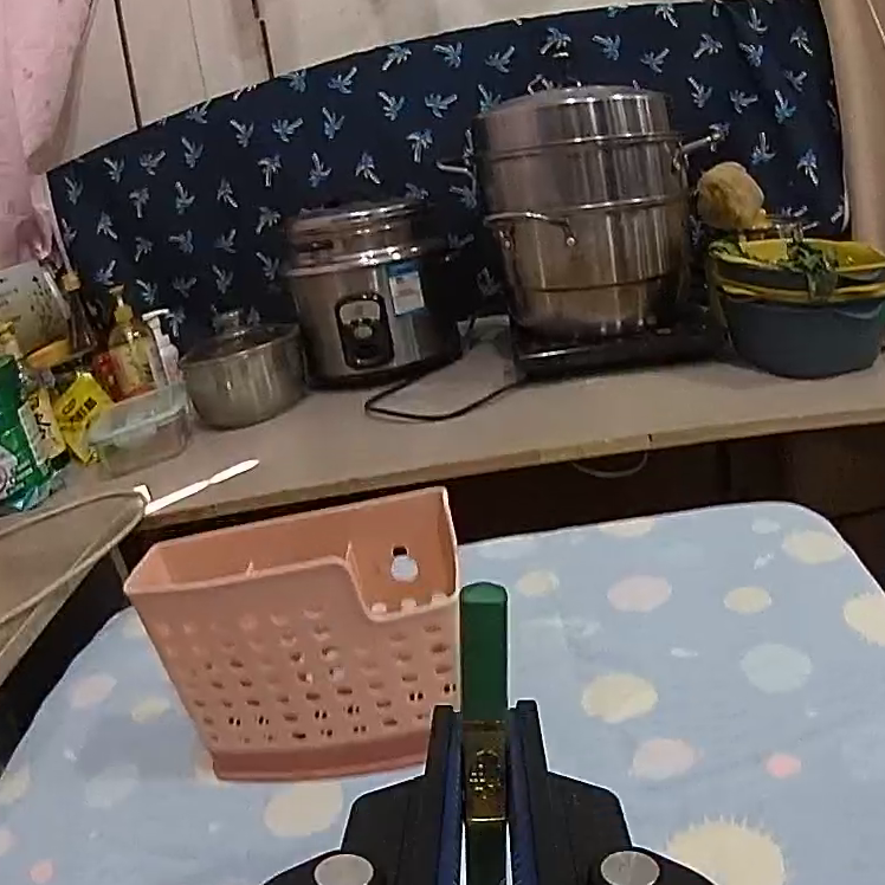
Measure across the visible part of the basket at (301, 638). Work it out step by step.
Real size ≈ 16.3 cm
Opposite edges: (281, 517), (332, 777)
Apparent size = √((332 − 281)² + (777 − 517)²) = 265 px
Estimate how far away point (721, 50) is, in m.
0.997
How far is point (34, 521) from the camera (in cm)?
75.7
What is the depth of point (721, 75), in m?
1.019
